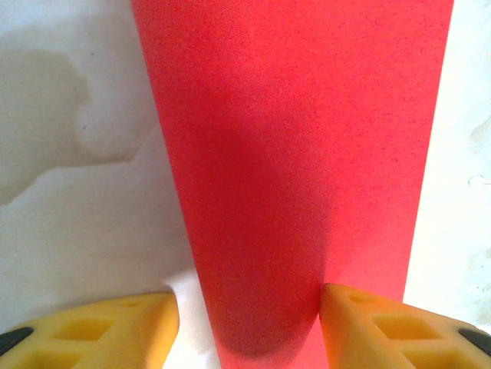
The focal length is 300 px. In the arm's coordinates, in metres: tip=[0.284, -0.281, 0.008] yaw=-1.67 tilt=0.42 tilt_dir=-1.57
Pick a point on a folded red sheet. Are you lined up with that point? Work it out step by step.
Folded red sheet: at (291, 138)
Where the gripper would land: (243, 297)
Gap right in the picture ≈ 0.010 m
Gap up in the picture ≈ 0.050 m
Picture right, in the arm's axes = (cos(yaw), sin(yaw)) = (cos(-1.67), sin(-1.67)) = (-0.099, -0.995)
Picture up, in the arm's axes = (-sin(yaw), cos(yaw)) = (0.995, -0.099)
Move = gap right × picture right + gap up × picture up = 0.010 × (-0.099, -0.995) + 0.050 × (0.995, -0.099) = (0.049, -0.015) m
Goal = tip + move = (0.284, -0.281) + (0.049, -0.015) = (0.333, -0.296) m
Length of the move = √(0.049² + (-0.015)²) = 0.051 m
Lined up (within 0.02 m)? 0.051 ≥ 0.02, so no
